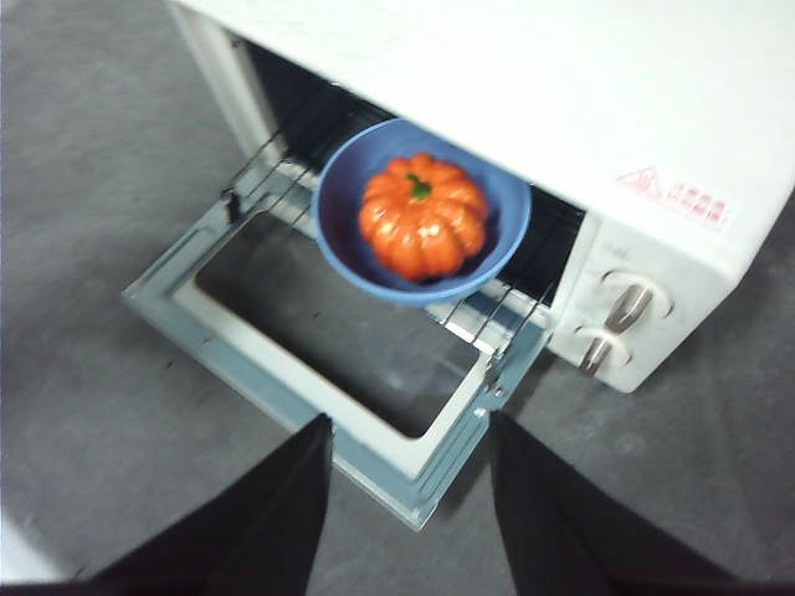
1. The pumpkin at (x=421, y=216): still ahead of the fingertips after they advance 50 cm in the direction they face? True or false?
False.
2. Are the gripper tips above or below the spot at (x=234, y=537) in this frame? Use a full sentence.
The gripper tips appear above the spot at (x=234, y=537) in the frame.
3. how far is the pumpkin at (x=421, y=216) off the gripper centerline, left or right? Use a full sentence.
The TCP must translate sideways to align with the pumpkin at (x=421, y=216), by 0.8 cm to the right.
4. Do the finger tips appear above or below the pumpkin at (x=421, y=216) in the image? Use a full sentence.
The finger tips appear below the pumpkin at (x=421, y=216) in the image.
